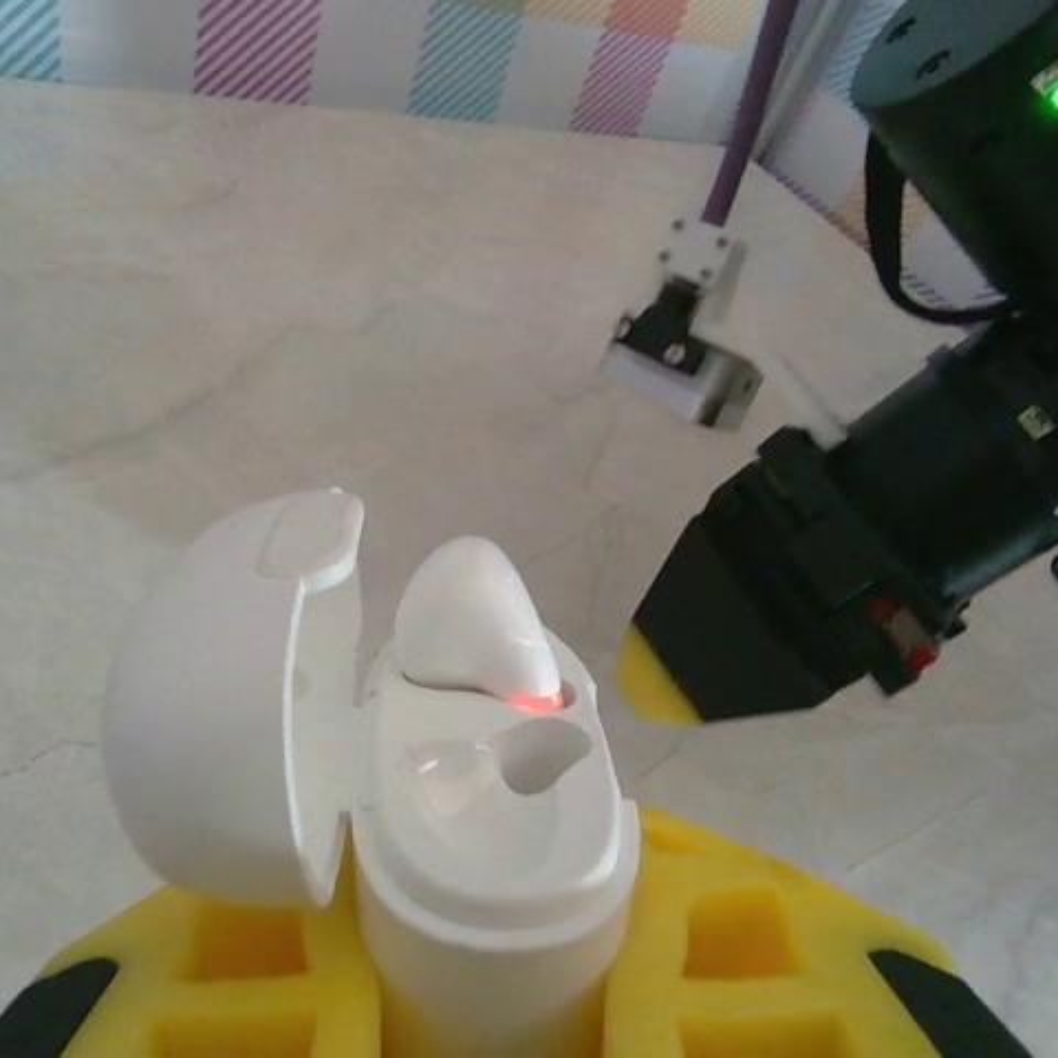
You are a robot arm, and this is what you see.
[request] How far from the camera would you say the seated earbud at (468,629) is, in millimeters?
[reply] ~77 millimeters
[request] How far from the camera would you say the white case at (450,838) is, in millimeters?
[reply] ~63 millimeters
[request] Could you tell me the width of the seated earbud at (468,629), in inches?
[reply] ~0.5 inches
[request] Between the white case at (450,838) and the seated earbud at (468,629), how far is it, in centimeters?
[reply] ~2.0 centimeters
